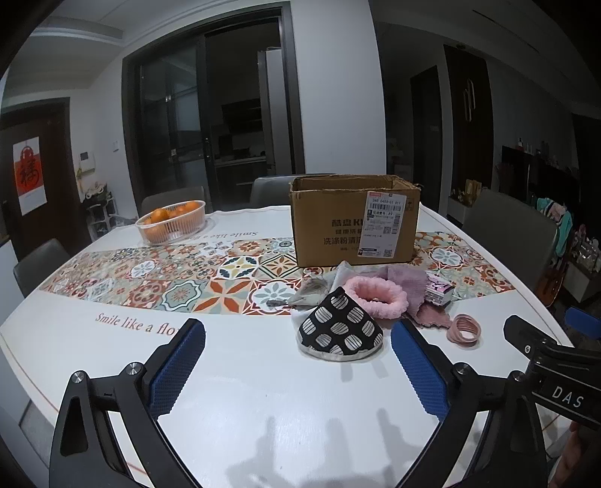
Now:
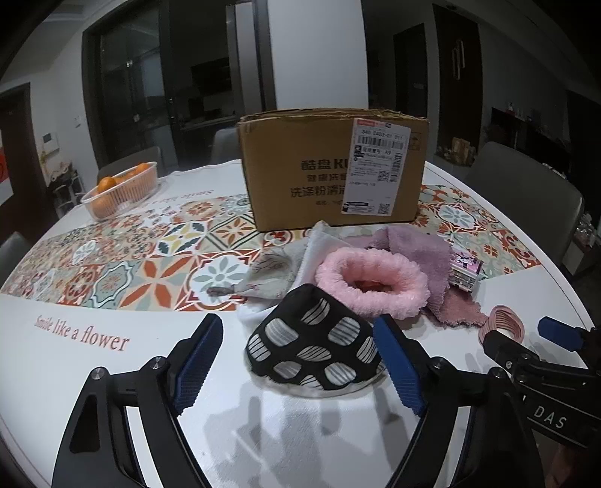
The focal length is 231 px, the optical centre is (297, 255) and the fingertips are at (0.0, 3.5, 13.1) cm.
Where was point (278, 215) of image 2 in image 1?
[314, 256]
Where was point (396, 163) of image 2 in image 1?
[396, 221]
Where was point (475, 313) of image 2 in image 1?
[445, 320]
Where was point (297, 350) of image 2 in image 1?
[330, 325]
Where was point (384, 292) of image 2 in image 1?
[380, 302]
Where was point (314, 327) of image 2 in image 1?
[340, 311]
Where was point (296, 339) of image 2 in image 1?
[331, 318]
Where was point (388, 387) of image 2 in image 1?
[382, 358]
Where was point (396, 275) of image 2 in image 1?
[387, 292]
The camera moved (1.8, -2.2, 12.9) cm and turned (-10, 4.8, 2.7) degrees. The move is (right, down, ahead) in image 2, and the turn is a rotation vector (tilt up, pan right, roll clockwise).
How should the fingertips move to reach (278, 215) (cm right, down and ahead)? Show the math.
In image 1: (314, 256)
Lens distortion: small
Without the rotation = (314, 256) rotated by (10, -4.8, -2.7) degrees = (294, 215)
Parallax in x = 294 - 278 = 16 px
Pixels from centre = 294 - 297 = -3 px
Depth = (focal length · move right - pixels from centre · move ahead) / parallax = (231 · 1.8 - (-3) · 12.9) / 16 = (415.8 - (-38.7)) / 16 = 454.5 / 16 = 28.4 cm
Right of the camera = (x - centre x) · depth / focal length = (278 - 297) · 28.4 / 231 = -2.3 cm
Down from the camera = (y - centre y) · depth / focal length = (215 - 255) · 28.4 / 231 = -4.9 cm
From the fingertips = (right, down, depth) - fingertips = (-2.3, -4.9, 28.4) - (0.0, 3.5, 13.1) = (-2.3, -8.4, 15.3) cm
If I closed now, would that point be between the fingertips? no
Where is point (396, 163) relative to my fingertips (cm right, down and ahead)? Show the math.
In image 1: (396, 221)
Lens distortion: too large to triangulate
Estimated depth ≈ 25.0 cm
Right of the camera ≈ 12.1 cm
Down from the camera ≈ -11.2 cm
From the fingertips = (right, down, depth) - fingertips = (12.1, -11.2, 25.0) - (0.0, 3.5, 13.1) = (12.1, -14.7, 11.9) cm
If I closed now, would that point be between the fingertips? no
